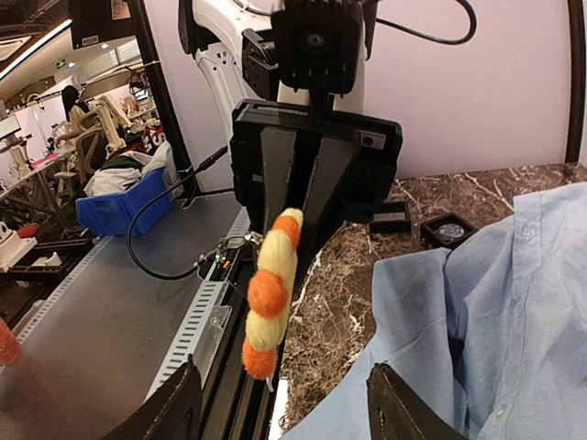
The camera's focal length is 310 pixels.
From where the picture was taken, the surface at (x=167, y=43) is about 24 inches away.
As the crow flies, the surface at (x=116, y=105) to the surface at (x=51, y=386) is 44 inches.
From where the picture was taken, the surface at (x=382, y=292) is about 12 inches away.
